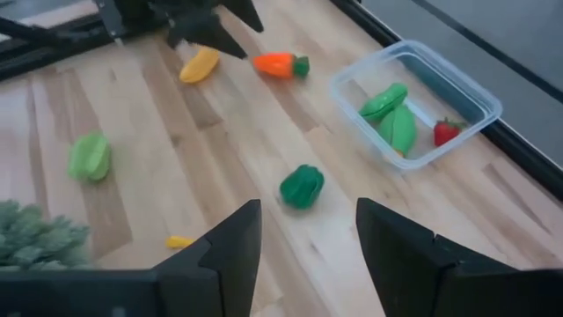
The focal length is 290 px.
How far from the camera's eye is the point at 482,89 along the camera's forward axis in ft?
1.203

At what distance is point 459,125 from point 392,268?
378mm

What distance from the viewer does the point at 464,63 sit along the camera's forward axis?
1.682 m

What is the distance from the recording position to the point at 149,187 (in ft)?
1.282

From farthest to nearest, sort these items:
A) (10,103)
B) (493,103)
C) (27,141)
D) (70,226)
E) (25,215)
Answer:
1. (10,103)
2. (27,141)
3. (493,103)
4. (70,226)
5. (25,215)

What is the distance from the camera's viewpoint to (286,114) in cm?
44.6

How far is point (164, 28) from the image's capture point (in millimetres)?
566

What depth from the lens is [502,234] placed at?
342 millimetres

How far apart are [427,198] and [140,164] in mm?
397

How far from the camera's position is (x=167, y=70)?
50.5cm

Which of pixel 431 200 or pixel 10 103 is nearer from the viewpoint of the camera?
pixel 431 200

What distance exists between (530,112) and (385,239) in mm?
1910

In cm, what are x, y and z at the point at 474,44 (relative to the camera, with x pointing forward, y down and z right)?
(176.6, -72.3, 119.4)

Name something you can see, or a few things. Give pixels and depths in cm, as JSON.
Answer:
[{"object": "red strawberry", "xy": [446, 132], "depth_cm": 38.3}]

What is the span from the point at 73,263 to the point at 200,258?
26.5 centimetres

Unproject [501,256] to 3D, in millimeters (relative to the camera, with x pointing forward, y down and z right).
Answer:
(330, 112, 255)

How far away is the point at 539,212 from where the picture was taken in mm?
354

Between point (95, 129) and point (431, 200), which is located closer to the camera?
point (431, 200)
